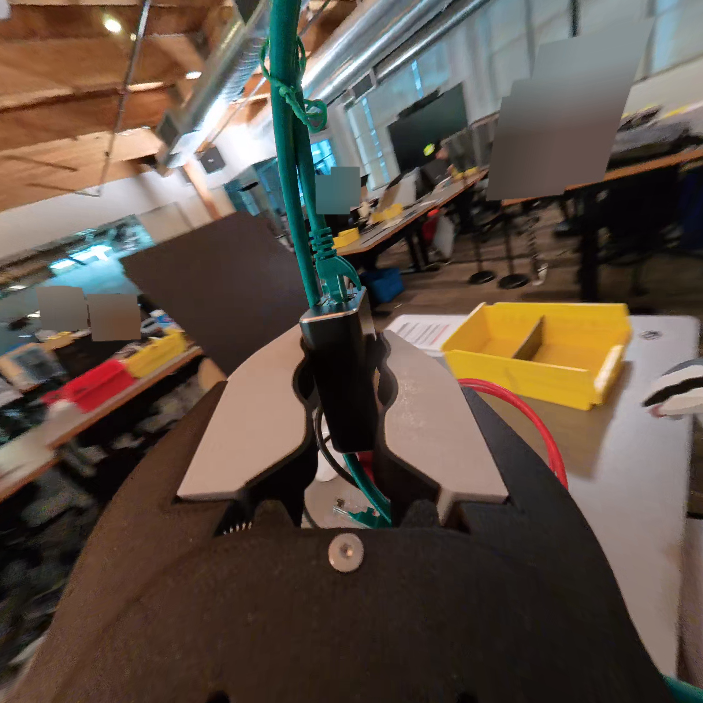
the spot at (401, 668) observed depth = 39 millimeters
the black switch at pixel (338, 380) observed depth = 110 millimeters
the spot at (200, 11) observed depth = 3398 millimeters
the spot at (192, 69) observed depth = 3738 millimeters
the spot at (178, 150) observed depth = 4591 millimeters
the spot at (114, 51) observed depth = 3193 millimeters
